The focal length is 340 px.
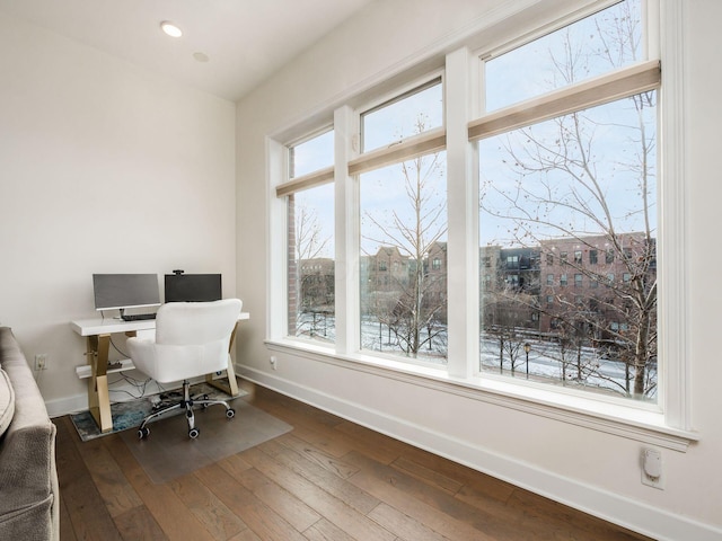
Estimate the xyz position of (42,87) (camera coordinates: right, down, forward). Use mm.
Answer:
(-2531, -1456, 2715)

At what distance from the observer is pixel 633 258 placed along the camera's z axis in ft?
5.39

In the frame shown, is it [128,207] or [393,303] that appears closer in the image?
[393,303]

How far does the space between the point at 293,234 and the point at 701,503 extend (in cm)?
322

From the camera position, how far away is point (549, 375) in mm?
1890

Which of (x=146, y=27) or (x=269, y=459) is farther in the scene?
(x=146, y=27)

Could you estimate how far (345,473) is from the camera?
1922 millimetres

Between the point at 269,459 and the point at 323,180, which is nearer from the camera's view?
the point at 269,459

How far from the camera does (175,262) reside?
3.41 meters

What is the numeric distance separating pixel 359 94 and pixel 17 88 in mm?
2620

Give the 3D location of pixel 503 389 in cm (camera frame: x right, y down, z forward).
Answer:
(79, 65, 188)

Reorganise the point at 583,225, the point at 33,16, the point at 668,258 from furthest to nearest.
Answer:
the point at 33,16
the point at 583,225
the point at 668,258

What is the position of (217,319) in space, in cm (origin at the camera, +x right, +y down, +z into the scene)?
(-101, 34, 240)

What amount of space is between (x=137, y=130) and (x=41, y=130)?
681 mm

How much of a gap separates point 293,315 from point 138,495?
75.9 inches

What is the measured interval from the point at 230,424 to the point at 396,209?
2.05 m

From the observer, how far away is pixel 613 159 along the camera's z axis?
5.57 feet

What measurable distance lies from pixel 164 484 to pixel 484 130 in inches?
105

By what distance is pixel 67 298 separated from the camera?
9.21 ft

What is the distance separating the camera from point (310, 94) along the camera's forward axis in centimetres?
298

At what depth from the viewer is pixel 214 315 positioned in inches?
93.4

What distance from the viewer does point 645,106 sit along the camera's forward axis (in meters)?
1.61

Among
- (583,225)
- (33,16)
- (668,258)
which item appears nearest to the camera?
(668,258)
